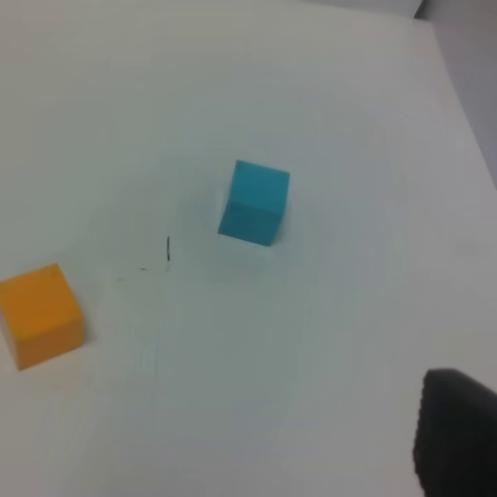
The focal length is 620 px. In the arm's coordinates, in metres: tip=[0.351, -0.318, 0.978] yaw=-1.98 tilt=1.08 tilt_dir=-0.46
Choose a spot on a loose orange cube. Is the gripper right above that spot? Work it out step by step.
Loose orange cube: pixel (38, 314)
Going straight down, the gripper lands: below the image
Offset right in the image ≈ -0.057 m
Offset up in the image ≈ 0.147 m
Image right, in the arm's axes = (cos(yaw), sin(yaw)) = (cos(-1.98), sin(-1.98)) = (-0.398, -0.917)
Image up, in the arm's axes = (-sin(yaw), cos(yaw)) = (0.917, -0.398)
Move = offset right × image right + offset up × image up = -0.057 × (-0.398, -0.917) + 0.147 × (0.917, -0.398) = (0.157, -0.006) m
Goal = tip + move = (0.351, -0.318) + (0.157, -0.006) = (0.508, -0.324) m
Distance to move = √(0.157² + (-0.006)²) = 0.157 m
Lined up (within 0.02 m)? 0.157 ≥ 0.02, so no
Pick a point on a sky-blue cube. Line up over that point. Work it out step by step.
Sky-blue cube: pixel (254, 202)
Going straight down, the gripper lands: below the image
Offset right in the image ≈ 0.079 m
Offset up in the image ≈ 0.249 m
Image right, in the arm's axes = (cos(yaw), sin(yaw)) = (cos(-1.98), sin(-1.98)) = (-0.398, -0.917)
Image up, in the arm's axes = (-sin(yaw), cos(yaw)) = (0.917, -0.398)
Move = offset right × image right + offset up × image up = 0.079 × (-0.398, -0.917) + 0.249 × (0.917, -0.398) = (0.197, -0.172) m
Goal = tip + move = (0.351, -0.318) + (0.197, -0.172) = (0.548, -0.490) m
Distance to move = √(0.197² + (-0.172)²) = 0.262 m
Already lined up (within 0.02 m)? 0.262 ≥ 0.02, so no
